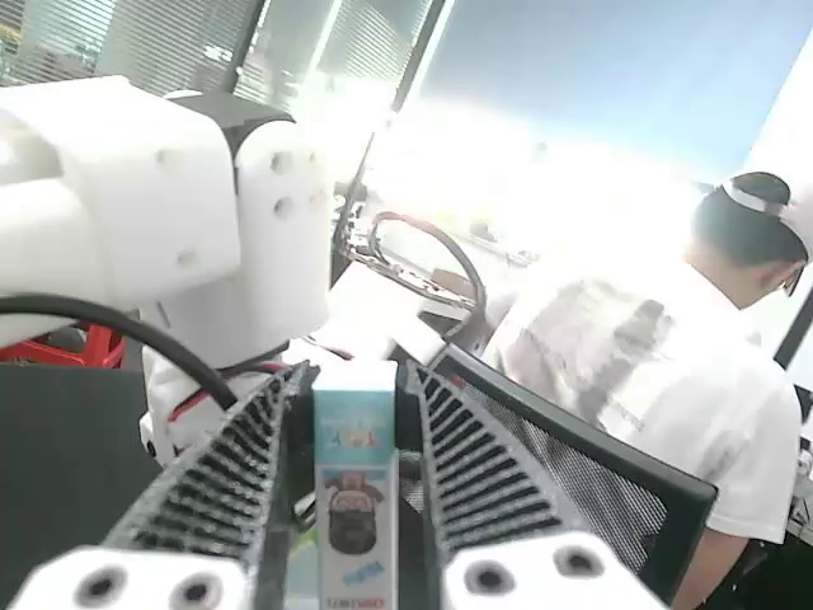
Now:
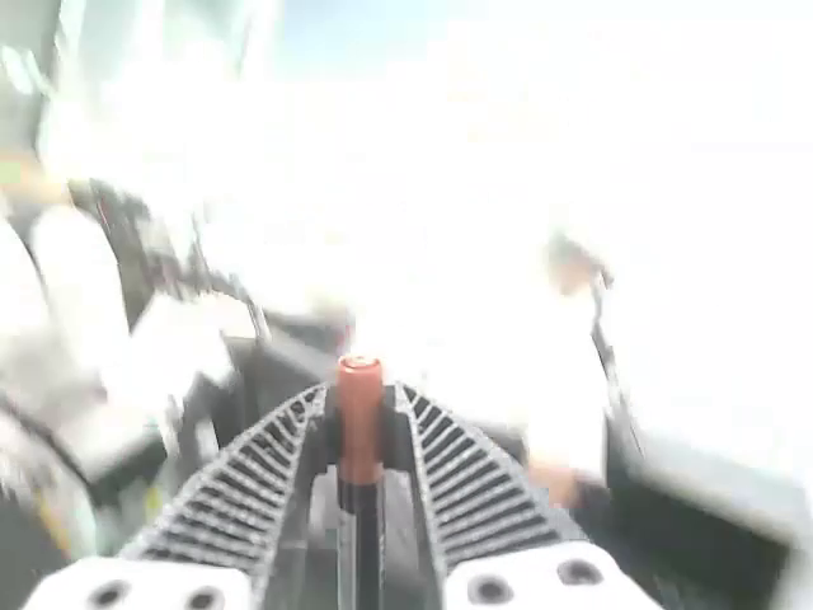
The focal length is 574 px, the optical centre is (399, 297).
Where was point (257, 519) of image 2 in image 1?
on the gripper
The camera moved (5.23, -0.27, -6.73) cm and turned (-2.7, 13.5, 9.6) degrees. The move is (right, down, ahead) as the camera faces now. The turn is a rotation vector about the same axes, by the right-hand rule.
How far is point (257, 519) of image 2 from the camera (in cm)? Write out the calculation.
Match in image 1: it moves with the camera, so can't triangulate
Estimated depth ≈ 8.8 cm
